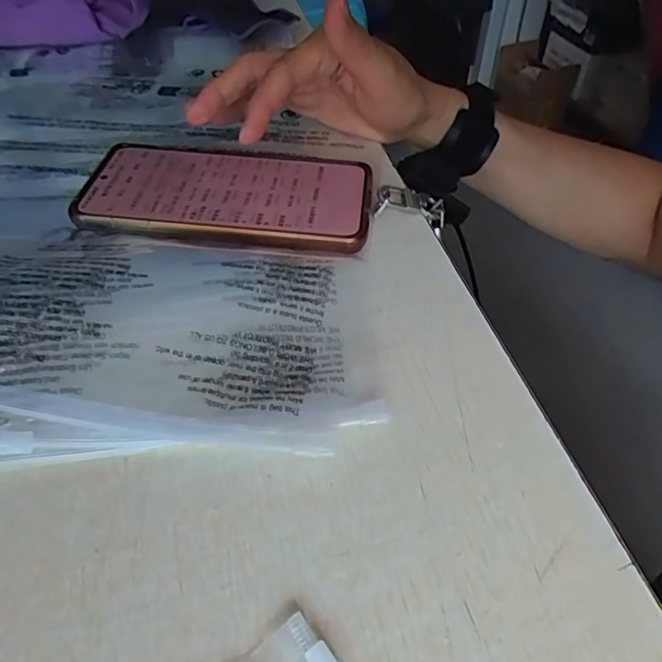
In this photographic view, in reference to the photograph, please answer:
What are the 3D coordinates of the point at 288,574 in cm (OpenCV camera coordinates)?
(-1.4, 8.2, 18.0)

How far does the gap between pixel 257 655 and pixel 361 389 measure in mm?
103

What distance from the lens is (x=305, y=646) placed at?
16.2 centimetres

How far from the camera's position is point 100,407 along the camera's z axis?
21.0 centimetres

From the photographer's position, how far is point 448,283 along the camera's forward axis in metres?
0.274

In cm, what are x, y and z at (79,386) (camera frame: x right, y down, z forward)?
(-10.1, 2.2, 21.5)

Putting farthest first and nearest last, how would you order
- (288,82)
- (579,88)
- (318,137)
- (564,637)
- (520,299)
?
(579,88) → (520,299) → (318,137) → (288,82) → (564,637)

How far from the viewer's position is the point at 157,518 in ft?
0.634

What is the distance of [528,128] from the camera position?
0.365m

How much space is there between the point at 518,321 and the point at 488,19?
1339 millimetres

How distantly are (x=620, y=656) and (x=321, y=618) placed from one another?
0.092 m

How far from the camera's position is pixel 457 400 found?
0.745ft

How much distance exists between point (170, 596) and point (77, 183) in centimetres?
25.6

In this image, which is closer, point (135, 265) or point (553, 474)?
point (553, 474)

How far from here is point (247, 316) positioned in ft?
0.791

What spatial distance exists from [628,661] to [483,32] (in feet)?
6.912

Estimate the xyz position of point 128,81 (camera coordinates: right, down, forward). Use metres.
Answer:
(-0.161, -0.199, 0.425)

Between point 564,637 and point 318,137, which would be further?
point 318,137

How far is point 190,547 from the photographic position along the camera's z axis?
0.187 metres

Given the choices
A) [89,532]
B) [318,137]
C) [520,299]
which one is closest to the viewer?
[89,532]

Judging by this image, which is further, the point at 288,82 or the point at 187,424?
the point at 288,82

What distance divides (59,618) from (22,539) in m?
0.033

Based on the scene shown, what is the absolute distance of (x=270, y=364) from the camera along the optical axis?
0.756 ft
